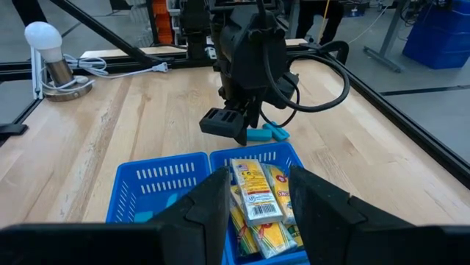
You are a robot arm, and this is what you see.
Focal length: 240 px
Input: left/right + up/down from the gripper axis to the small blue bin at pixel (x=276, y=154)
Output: right: 1.9 inches, then down: 3.5 inches
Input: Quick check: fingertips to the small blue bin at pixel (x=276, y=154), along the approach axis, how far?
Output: 8.3 inches
